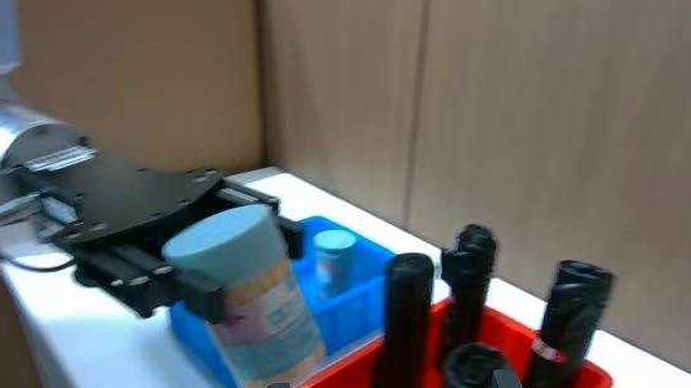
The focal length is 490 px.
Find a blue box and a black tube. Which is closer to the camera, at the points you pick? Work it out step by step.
Blue box: pixel (349, 317), depth ≈ 51.8 cm
Black tube: pixel (399, 368), depth ≈ 41.3 cm
Comparison: 41.3 < 51.8
Closer to the camera: black tube
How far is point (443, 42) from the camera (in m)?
0.641
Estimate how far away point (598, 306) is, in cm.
38.6
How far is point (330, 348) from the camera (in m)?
0.517
